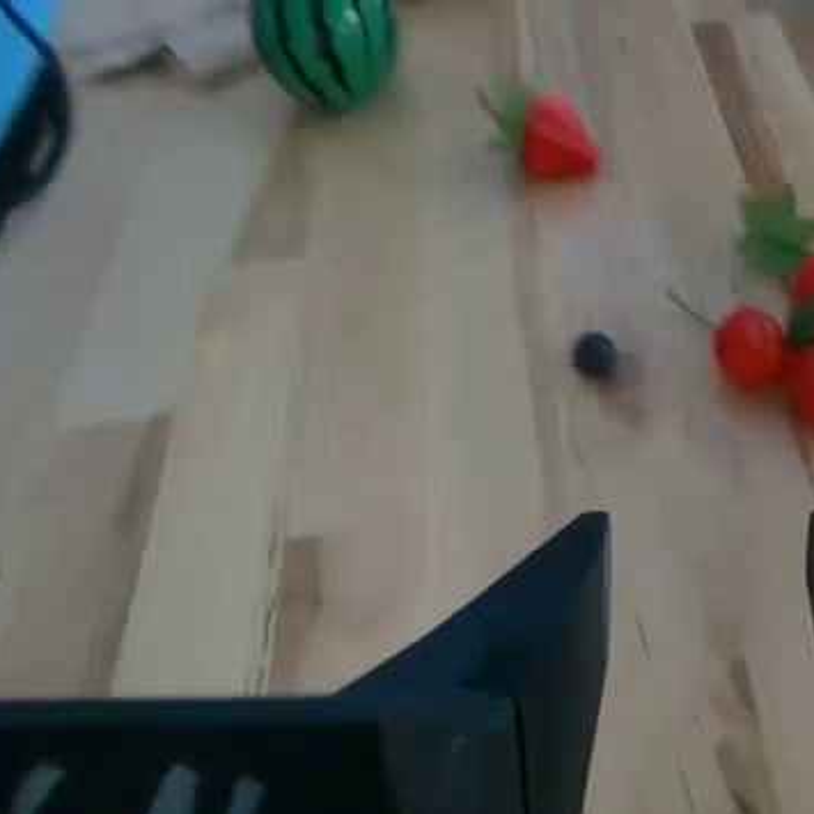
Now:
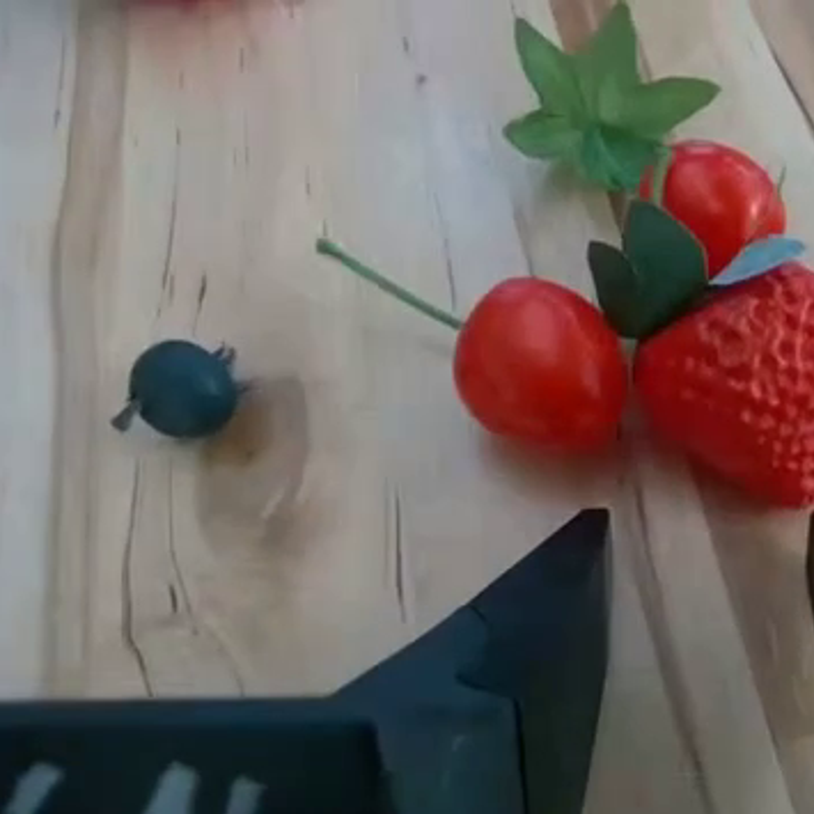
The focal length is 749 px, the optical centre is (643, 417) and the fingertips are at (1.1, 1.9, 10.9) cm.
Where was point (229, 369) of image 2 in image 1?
[613, 345]
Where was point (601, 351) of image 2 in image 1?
[780, 353]
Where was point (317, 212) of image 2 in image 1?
[635, 278]
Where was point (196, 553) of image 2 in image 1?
[600, 423]
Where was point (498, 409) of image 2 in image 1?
[734, 367]
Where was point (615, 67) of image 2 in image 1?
[784, 214]
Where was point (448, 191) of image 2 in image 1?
[697, 271]
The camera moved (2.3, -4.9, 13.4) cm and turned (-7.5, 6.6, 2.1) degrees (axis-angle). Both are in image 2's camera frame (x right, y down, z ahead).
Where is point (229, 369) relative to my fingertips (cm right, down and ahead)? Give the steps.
In image 1: (613, 345)
Lens distortion: small
With the camera's turn undone = (613, 345) rotated by (7.5, -6.6, -2.1) degrees = (520, 245)
Disparity in x = 520 - 229 = 291 px
Pixels from centre = 520 - 643 = -123 px
Depth = (focal length * move right - pixels from centre * move ahead) / disparity = (749 * 2.3 - (-123) * 13.4) / 291 = (1722.7 - (-1648.2)) / 291 = 3370.9 / 291 = 11.6 cm
Right of the camera = (x - centre x) * depth / focal length = (229 - 643) * 11.6 / 749 = -6.4 cm
Down from the camera = (y - centre y) * depth / focal length = (369 - 417) * 11.6 / 749 = -0.7 cm
Offset = (right, down, depth) - fingertips = (-6.4, -0.7, 11.6) - (1.1, 1.9, 10.9) = (-7.5, -2.6, 0.7) cm
Would the fingertips close on that exact spot? no
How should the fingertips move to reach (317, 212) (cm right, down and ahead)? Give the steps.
In image 1: (635, 278)
Lens distortion: small
With the camera's turn undone = (635, 278) rotated by (7.5, -6.6, -2.1) degrees = (539, 174)
Disparity in x = 539 - 317 = 222 px
Pixels from centre = 539 - 643 = -104 px
Depth = (focal length * move right - pixels from centre * move ahead) / disparity = (749 * 2.3 - (-104) * 13.4) / 222 = (1722.7 - (-1393.6)) / 222 = 3116.3 / 222 = 14.0 cm
Right of the camera = (x - centre x) * depth / focal length = (317 - 643) * 14.0 / 749 = -6.1 cm
Down from the camera = (y - centre y) * depth / focal length = (212 - 417) * 14.0 / 749 = -3.8 cm
Offset = (right, down, depth) - fingertips = (-6.1, -3.8, 14.0) - (1.1, 1.9, 10.9) = (-7.2, -5.7, 3.1) cm
Would the fingertips close on that exact spot? no
